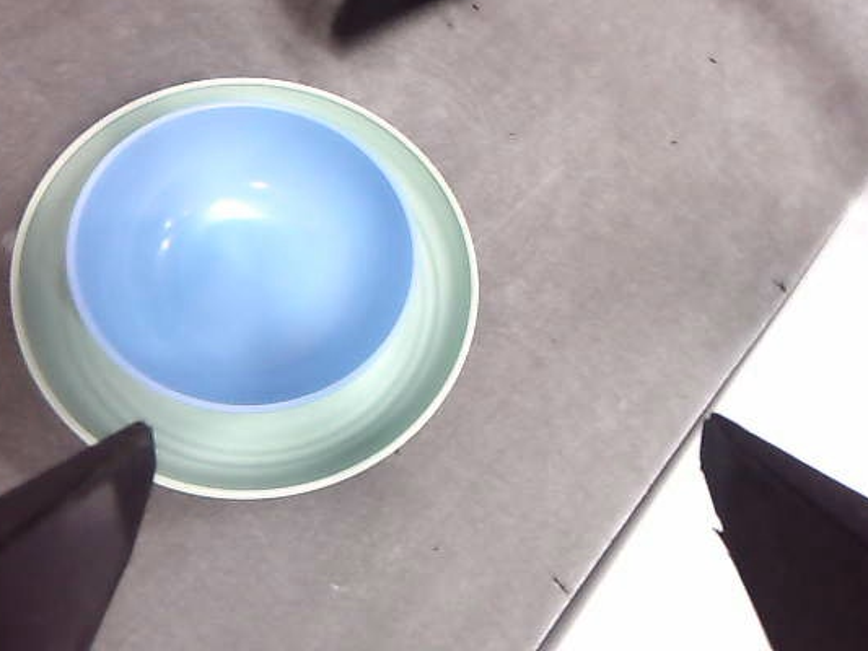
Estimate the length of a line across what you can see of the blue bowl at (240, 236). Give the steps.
Real size ≈ 13.9 cm
Edges: (67, 257), (411, 257)
Size in the image = 411 − 67 = 344 px
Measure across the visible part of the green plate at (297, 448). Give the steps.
Real size ≈ 20.0 cm
Edges: (12, 288), (476, 288)
Size in the image = 476 − 12 = 464 px
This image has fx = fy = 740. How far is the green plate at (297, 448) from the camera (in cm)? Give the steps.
Distance = focal length × real size ÷ size in the image = 740 × 20.0 ÷ 464 = 31.9 cm
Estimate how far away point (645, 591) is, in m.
0.341
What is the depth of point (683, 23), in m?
0.502
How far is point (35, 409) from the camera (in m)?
0.309
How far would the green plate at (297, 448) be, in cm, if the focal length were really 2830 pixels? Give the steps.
Distance = focal length × real size ÷ size in the image = 2830 × 20.0 ÷ 464 = 122.0 cm
